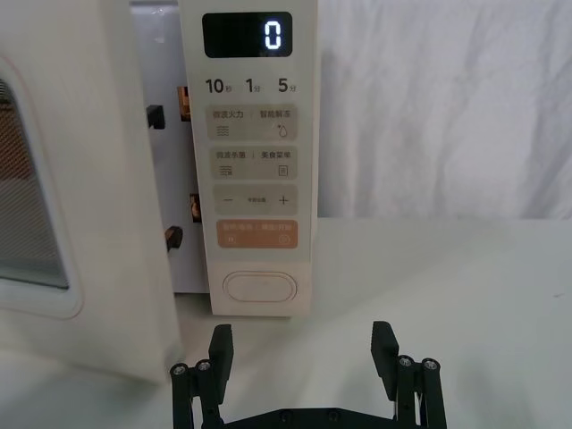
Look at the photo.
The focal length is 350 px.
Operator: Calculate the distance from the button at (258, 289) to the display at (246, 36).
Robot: 17.7 cm
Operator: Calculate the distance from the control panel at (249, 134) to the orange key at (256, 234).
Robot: 7.2 cm
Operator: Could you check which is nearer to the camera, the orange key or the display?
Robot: the display
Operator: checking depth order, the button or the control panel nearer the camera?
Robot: the control panel
